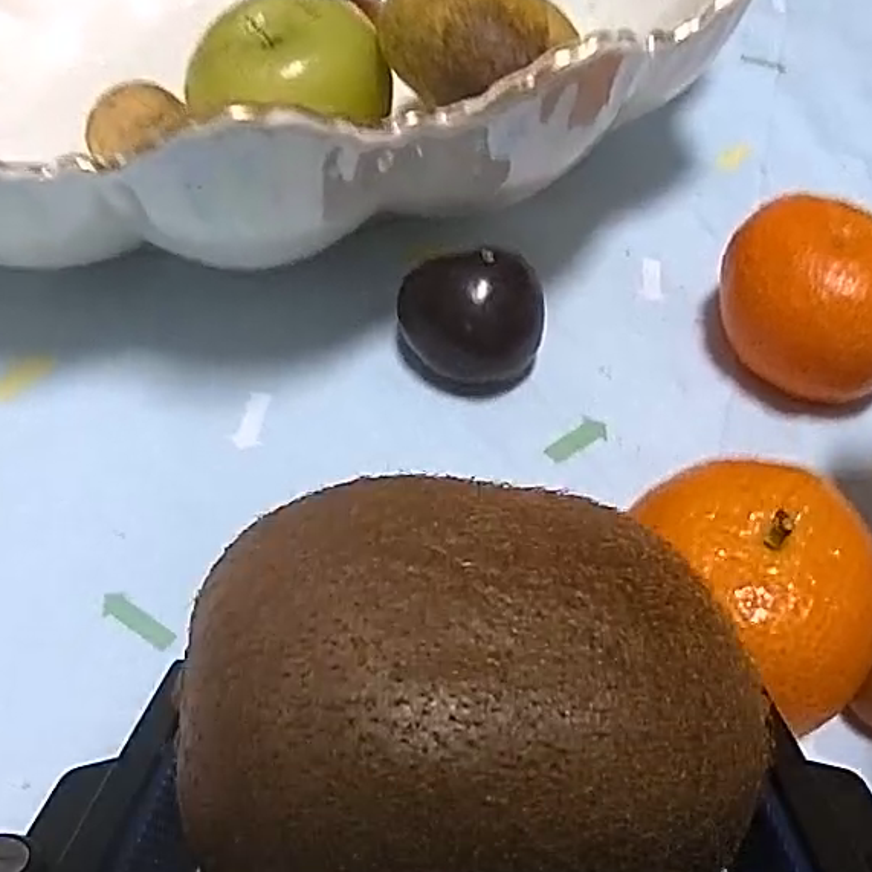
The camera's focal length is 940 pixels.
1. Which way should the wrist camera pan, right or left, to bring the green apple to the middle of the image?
Left.
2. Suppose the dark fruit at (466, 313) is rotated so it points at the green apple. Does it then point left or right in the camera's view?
Left.
